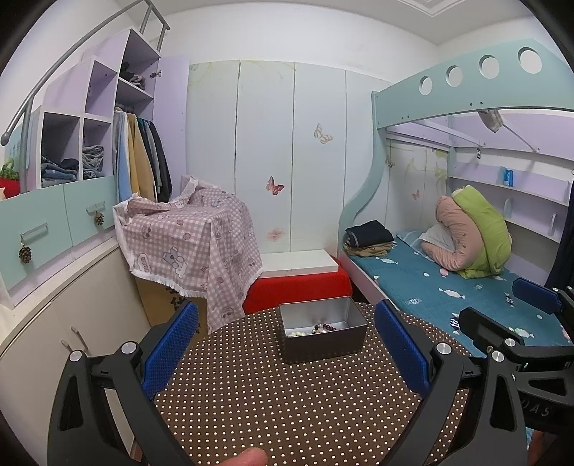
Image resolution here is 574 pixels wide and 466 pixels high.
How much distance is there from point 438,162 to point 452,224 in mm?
793

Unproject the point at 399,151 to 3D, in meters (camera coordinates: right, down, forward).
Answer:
(0.921, -0.742, 1.570)

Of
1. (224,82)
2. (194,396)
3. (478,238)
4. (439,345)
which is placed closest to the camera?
(439,345)

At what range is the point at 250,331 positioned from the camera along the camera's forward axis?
16.69 inches

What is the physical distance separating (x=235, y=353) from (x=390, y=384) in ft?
0.90

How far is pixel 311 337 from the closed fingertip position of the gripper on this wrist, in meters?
0.23

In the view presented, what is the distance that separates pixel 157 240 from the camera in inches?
31.09

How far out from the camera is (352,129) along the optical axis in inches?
58.40

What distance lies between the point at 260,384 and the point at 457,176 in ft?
7.18

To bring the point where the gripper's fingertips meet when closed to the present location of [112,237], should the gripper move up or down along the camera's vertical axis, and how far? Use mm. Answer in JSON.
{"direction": "up", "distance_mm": 47}

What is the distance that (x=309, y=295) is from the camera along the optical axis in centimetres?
142.5

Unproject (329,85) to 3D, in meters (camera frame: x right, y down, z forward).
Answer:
(0.310, -1.161, 1.353)

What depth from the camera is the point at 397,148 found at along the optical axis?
1562 mm

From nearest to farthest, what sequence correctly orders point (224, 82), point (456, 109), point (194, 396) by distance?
point (194, 396)
point (456, 109)
point (224, 82)

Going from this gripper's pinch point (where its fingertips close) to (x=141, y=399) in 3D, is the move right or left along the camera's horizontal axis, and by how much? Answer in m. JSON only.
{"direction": "left", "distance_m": 0.044}

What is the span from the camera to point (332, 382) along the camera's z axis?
296mm

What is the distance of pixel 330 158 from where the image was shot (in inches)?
60.55

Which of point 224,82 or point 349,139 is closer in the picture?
point 224,82

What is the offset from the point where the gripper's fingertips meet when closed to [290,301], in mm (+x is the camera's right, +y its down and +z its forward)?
(12, 365, 1289)

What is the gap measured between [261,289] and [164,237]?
0.72m

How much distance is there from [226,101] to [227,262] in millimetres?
1146

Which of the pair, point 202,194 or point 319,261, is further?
point 319,261

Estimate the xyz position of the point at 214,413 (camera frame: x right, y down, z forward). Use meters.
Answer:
(-0.108, 0.251, 0.237)

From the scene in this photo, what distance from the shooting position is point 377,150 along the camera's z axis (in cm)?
153.0

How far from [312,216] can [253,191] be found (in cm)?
47.6

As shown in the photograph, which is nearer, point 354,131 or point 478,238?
point 478,238

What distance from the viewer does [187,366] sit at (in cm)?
31.5
